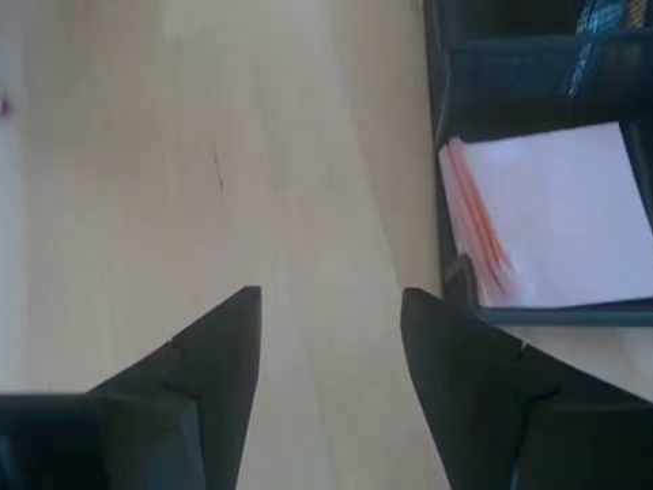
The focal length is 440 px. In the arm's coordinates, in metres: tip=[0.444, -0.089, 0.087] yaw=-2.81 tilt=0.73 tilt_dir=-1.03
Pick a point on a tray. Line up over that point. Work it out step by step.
Tray: pixel (649, 180)
Spot straight below the gripper: (353, 360)
Offset right in the picture: about 0.135 m
Offset up in the picture: about 0.073 m
Picture right, in the arm's axes = (cos(yaw), sin(yaw)) = (cos(-2.81), sin(-2.81)) = (-0.946, -0.326)
Picture up, in the arm's axes = (-sin(yaw), cos(yaw)) = (0.326, -0.946)
Move = offset right * picture right + offset up * picture up = 0.135 * (-0.946, -0.326) + 0.073 * (0.326, -0.946) = (-0.104, -0.113) m
Goal = tip + move = (0.444, -0.089) + (-0.104, -0.113) = (0.340, -0.202) m
Length of the move = sqrt((-0.104)^2 + (-0.113)^2) = 0.154 m
Already lined up (within 0.02 m)? 0.154 >= 0.02, so no
